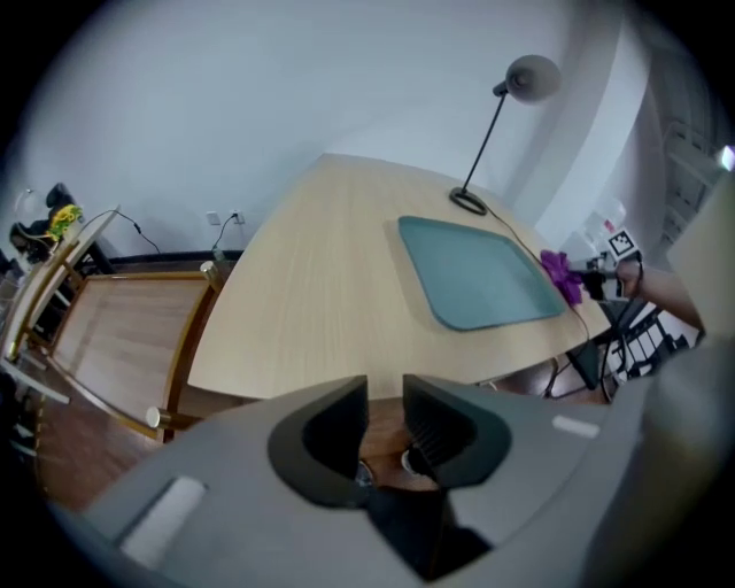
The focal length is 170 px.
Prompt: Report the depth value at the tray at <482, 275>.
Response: Roughly 25.1 cm from the viewpoint.

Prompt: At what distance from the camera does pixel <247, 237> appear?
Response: About 92.0 cm.

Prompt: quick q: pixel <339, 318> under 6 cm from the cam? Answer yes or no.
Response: No

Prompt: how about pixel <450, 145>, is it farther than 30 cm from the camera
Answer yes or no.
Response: Yes

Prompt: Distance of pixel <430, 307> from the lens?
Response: The camera is 18.7 cm from pixel <430, 307>.

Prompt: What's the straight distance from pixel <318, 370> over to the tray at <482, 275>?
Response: Close to 27.1 cm.

